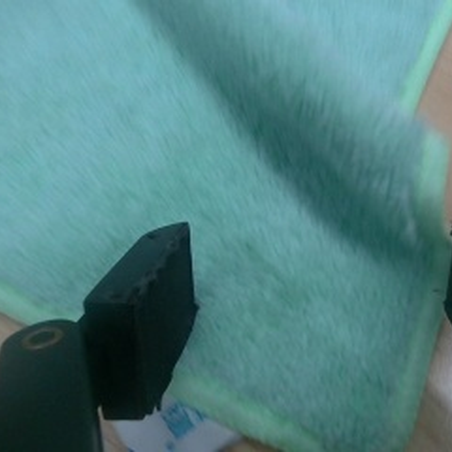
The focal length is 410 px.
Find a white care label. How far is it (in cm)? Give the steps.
Position in the image: (176, 428)
Edge pixels: (113, 423), (215, 423)
Span in the image = 215 - 113 = 102 px
True span ~ 2.6 cm
Depth = focal length * true span / span in the image = 410 * 2.6 / 102 = 10.5 cm
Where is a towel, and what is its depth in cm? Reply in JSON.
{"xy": [98, 121], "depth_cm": 12.3}
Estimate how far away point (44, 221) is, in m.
0.11
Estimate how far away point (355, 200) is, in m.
0.10
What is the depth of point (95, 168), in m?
0.12
